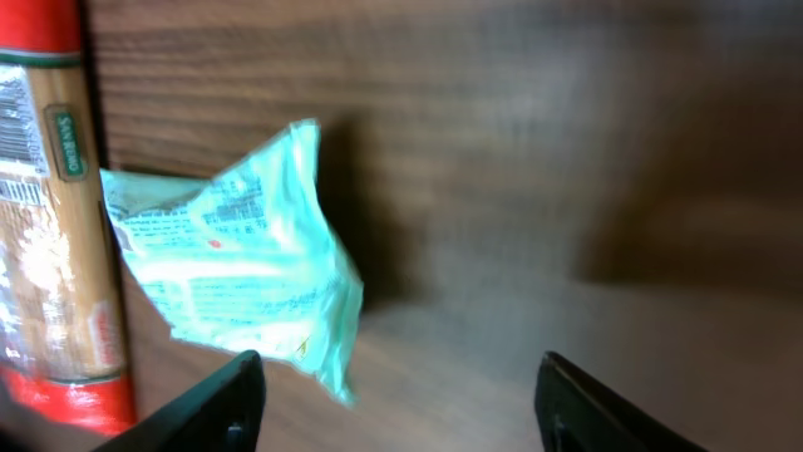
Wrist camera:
Q1. If a reach ended at the crinkled pale-teal packet located at (x=235, y=256) instead of the barcode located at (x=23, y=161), which way must the arm go to fix it, right or left?
A1. left

Q2. To crop away whatever lies beyond the barcode, on the side opposite the crinkled pale-teal packet located at (x=235, y=256), which edge of the image would you trim, left or right?
A2. left

